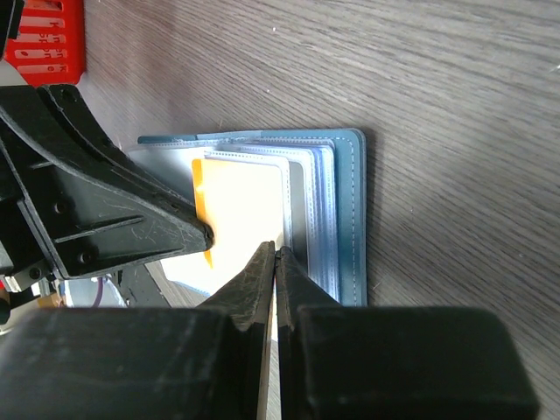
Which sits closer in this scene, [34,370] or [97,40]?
[34,370]

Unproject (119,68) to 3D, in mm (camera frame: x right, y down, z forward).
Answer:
(-140, -122, 294)

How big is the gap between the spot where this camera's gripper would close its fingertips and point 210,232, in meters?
0.043

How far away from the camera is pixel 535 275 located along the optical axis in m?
0.093

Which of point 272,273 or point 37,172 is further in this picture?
point 37,172

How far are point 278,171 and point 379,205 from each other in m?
0.041

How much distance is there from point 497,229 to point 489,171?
17 millimetres

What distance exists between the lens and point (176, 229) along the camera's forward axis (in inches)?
6.85

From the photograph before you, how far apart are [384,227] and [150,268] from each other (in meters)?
0.271

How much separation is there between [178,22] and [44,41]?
0.219 metres

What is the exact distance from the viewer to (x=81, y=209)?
0.589ft

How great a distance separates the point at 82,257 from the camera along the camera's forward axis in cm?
18.5

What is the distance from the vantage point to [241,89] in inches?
6.80

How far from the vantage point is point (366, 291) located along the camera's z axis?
0.136 metres

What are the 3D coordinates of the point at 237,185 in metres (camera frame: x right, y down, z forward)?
(-0.020, -0.011, 0.154)

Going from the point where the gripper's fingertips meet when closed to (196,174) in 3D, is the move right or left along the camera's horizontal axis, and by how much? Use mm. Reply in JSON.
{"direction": "left", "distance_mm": 39}

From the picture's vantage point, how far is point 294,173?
0.433 ft

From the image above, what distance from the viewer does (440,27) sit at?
0.098m

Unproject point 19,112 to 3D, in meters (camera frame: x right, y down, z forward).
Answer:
(-0.121, -0.045, 0.157)

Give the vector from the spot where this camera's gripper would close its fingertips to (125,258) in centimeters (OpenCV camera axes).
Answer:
(-8.2, 0.9, 3.6)

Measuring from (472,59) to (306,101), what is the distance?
0.064 m

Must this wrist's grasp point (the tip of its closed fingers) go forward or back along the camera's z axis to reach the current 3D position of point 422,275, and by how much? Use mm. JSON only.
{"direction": "back", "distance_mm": 31}

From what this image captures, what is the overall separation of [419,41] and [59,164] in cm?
16.1

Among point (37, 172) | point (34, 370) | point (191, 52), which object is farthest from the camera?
point (191, 52)

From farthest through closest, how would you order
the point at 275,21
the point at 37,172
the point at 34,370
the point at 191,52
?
1. the point at 191,52
2. the point at 37,172
3. the point at 275,21
4. the point at 34,370

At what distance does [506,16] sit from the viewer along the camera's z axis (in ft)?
0.284

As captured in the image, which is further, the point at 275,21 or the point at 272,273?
the point at 275,21
